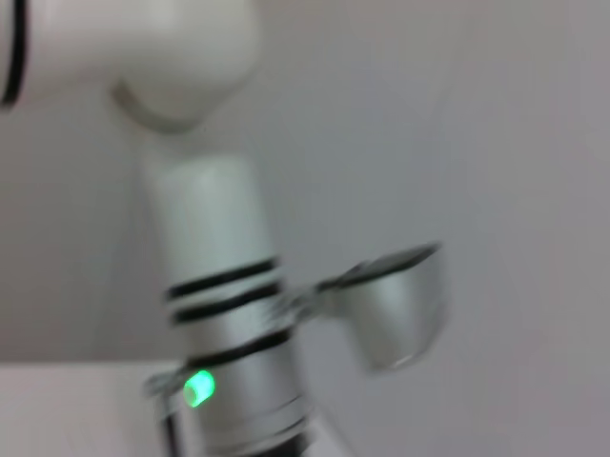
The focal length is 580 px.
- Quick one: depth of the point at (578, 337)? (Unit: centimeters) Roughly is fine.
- 48 cm
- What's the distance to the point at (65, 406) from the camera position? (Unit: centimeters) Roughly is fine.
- 56 cm
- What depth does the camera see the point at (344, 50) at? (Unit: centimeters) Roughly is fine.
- 69 cm
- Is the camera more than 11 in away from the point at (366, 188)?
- yep
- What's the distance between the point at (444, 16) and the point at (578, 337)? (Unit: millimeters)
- 334 mm
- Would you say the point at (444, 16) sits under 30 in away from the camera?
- yep
